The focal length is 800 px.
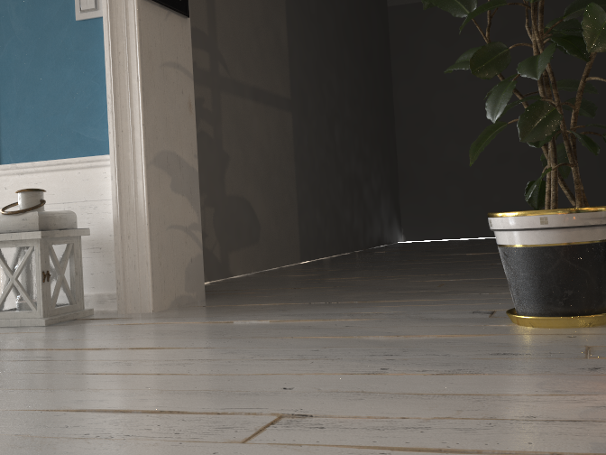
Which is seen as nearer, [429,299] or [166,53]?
[429,299]

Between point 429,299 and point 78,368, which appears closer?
point 78,368

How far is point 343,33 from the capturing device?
7055mm

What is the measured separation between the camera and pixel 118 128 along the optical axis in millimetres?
2984

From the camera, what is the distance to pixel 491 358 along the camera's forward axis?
1632mm

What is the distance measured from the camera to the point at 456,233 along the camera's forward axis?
8.58 m

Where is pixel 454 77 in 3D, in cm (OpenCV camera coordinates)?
(165, -163, 854)

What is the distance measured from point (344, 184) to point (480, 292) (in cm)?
396

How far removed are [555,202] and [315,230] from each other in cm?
404

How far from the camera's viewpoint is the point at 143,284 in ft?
9.77

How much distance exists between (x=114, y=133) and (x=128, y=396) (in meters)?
1.68

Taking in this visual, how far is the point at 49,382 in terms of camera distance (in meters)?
1.71

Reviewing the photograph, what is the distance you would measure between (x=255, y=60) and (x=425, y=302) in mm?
2855

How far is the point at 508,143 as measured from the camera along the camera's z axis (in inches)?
329

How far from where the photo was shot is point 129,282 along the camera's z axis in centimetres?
299

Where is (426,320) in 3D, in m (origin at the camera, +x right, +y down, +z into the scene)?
(0.36, 0.26, 2.29)

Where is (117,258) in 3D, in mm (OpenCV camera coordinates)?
(-684, 113, 2983)

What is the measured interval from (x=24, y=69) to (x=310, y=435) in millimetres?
2482

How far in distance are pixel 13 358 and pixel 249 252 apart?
9.36 feet

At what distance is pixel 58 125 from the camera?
3.12m

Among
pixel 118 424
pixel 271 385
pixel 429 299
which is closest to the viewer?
pixel 118 424

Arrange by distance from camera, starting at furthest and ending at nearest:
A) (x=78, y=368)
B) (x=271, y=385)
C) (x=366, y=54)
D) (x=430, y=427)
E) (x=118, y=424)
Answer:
(x=366, y=54) → (x=78, y=368) → (x=271, y=385) → (x=118, y=424) → (x=430, y=427)

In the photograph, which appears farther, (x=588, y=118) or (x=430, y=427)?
(x=588, y=118)
